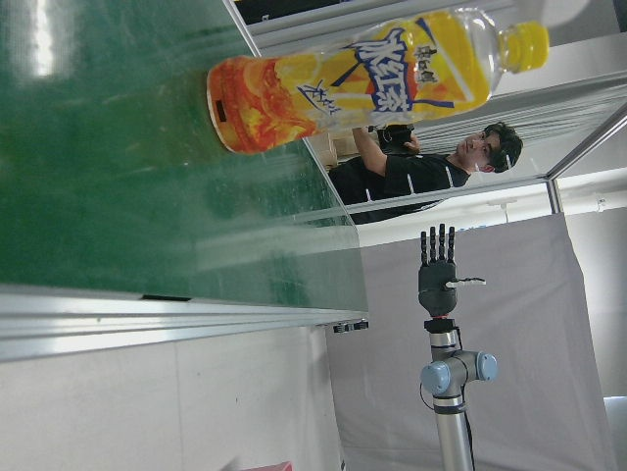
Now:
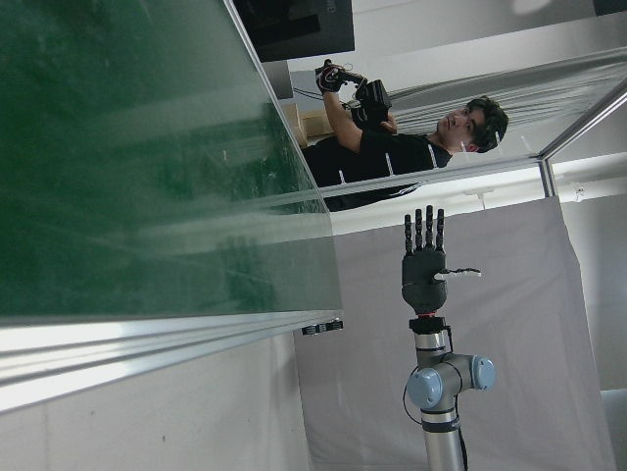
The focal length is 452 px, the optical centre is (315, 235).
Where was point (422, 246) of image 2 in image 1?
[436, 259]
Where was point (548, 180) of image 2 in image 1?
[554, 198]
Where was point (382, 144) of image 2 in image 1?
[405, 167]
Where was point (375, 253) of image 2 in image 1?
[398, 263]
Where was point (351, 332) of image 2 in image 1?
[376, 331]
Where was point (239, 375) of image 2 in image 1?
[284, 362]
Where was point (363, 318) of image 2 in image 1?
[387, 320]
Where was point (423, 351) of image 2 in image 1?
[437, 348]
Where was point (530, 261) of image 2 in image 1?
[537, 271]
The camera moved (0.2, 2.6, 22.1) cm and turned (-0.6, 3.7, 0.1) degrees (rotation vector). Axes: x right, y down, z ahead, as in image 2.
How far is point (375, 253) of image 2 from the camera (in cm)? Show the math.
Match in image 1: (398, 263)
Lens distortion: small
With the camera's turn undone = (398, 263) rotated by (0.6, -3.7, -0.1) degrees = (368, 258)
Disparity in x = 368 - 375 = -7 px, too small to triangulate
Estimated depth ≈ 153.7 cm
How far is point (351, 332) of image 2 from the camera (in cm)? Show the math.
Match in image 1: (376, 331)
Lens distortion: small
With the camera's turn undone = (376, 331) rotated by (0.6, -3.7, -0.1) degrees = (347, 325)
Disparity in y = 325 - 332 = -7 px, too small to triangulate
Estimated depth ≈ 150.9 cm
